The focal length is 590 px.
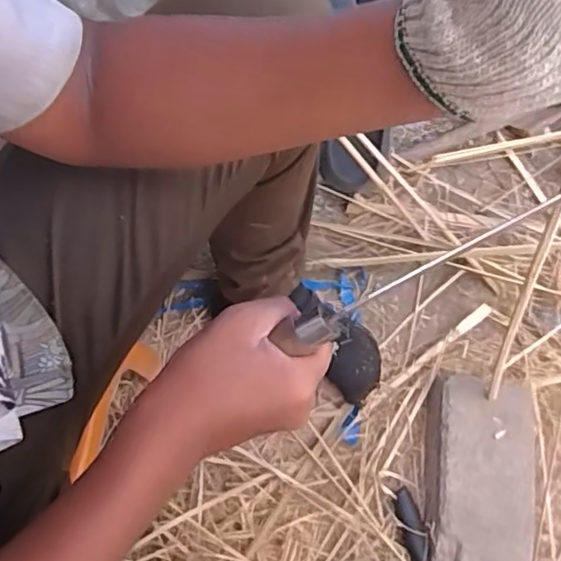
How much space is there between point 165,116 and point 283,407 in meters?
0.185

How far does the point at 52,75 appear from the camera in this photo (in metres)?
0.292

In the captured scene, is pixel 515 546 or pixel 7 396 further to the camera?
pixel 515 546

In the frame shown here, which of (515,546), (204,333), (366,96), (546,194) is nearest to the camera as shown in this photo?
(366,96)

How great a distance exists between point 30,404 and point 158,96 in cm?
21.5

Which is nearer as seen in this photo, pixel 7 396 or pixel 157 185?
pixel 7 396

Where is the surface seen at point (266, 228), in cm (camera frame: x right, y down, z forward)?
(-1.5, -5.1, 56.3)

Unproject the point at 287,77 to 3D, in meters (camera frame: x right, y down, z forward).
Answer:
(0.003, -0.096, 0.274)

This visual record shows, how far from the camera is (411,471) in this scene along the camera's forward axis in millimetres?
735

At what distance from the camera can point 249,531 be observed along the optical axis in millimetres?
685

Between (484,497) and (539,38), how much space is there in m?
0.590

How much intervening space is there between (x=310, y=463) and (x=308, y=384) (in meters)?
0.381

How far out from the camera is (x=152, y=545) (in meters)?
0.645

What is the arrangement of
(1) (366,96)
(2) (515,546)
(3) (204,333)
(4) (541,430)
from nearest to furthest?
(1) (366,96) < (3) (204,333) < (2) (515,546) < (4) (541,430)

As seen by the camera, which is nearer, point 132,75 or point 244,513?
point 132,75

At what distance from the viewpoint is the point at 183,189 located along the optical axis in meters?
0.395

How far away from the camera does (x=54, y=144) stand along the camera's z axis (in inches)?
13.05

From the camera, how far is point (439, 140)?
34.49 inches

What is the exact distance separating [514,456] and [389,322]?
8.40 inches

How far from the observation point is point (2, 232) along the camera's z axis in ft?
1.264

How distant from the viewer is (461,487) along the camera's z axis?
68.4 cm

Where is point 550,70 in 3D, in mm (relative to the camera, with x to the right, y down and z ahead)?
(98, -77, 220)

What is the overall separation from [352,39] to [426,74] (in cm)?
4.1
